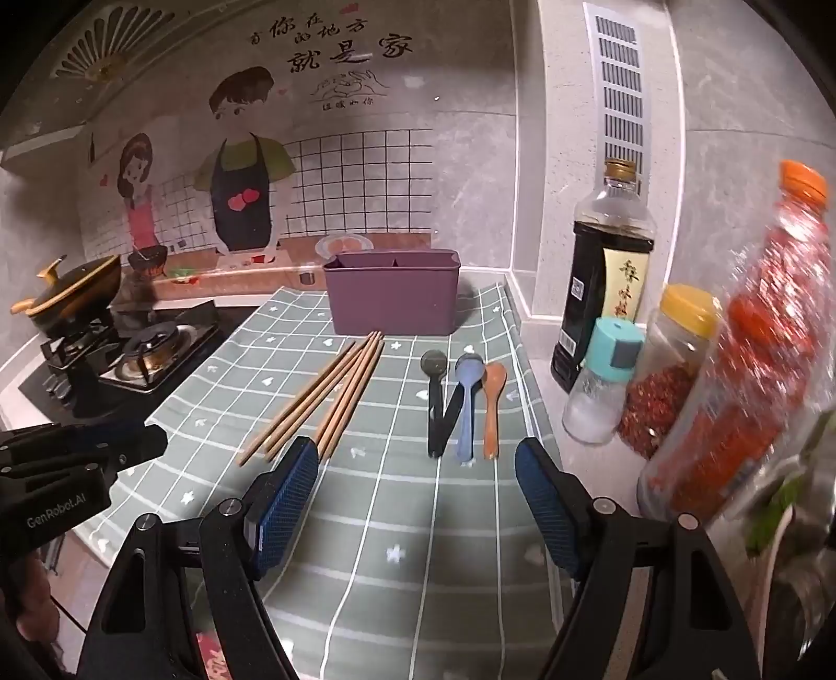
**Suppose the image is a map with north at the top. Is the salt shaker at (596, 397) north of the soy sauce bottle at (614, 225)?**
no

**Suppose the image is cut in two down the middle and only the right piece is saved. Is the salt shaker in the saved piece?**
yes

